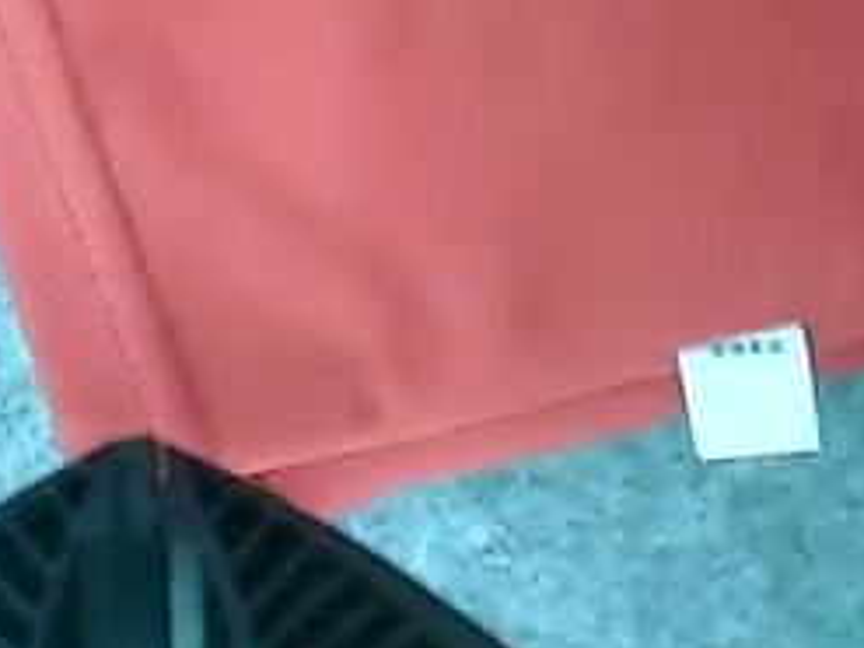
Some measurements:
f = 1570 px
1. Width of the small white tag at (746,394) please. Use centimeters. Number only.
1.5
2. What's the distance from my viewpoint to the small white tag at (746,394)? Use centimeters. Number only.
19.4
